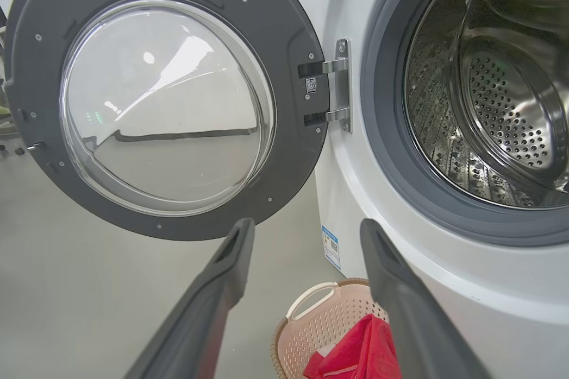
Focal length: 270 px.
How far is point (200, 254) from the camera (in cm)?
74.2
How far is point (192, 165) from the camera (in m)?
0.377
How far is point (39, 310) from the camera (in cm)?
60.4
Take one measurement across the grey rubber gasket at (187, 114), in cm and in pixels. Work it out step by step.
Real span ≈ 39.6 cm
Edge pixels: (13, 114), (311, 114)
Span in pixels = 311 - 13 = 298 px
